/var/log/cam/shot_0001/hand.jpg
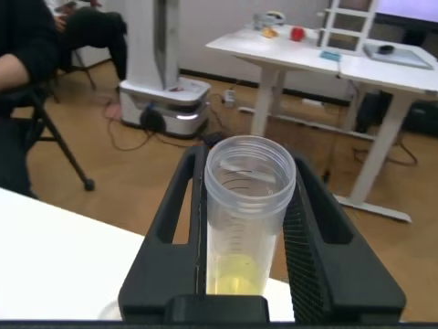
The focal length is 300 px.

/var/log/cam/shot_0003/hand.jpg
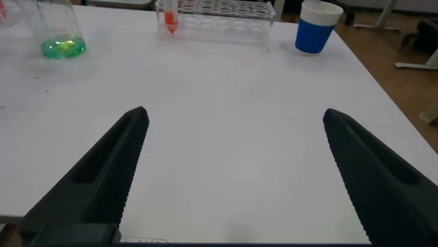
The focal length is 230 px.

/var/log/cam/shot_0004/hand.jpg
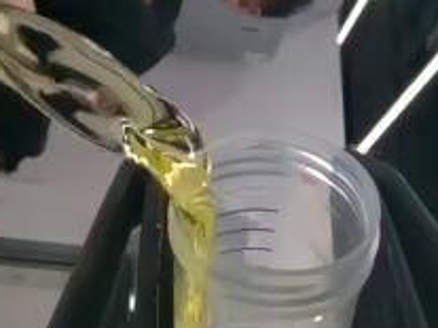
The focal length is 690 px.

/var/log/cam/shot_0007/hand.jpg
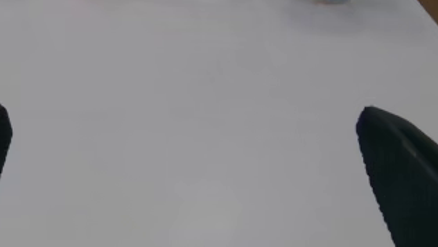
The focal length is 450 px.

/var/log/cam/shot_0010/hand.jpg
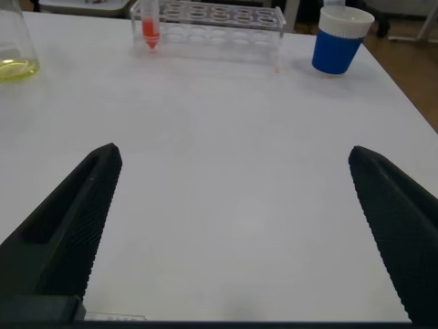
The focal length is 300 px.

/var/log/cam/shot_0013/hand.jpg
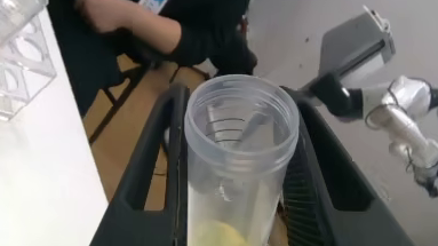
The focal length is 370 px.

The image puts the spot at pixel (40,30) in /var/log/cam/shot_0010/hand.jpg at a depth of 0.5 metres.
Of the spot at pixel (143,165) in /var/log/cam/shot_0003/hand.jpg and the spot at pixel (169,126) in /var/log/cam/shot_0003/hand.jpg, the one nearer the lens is the spot at pixel (143,165) in /var/log/cam/shot_0003/hand.jpg.
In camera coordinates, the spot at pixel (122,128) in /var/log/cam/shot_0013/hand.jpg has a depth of 1.9 metres.
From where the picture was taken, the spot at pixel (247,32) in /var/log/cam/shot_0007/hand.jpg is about 0.4 metres away.
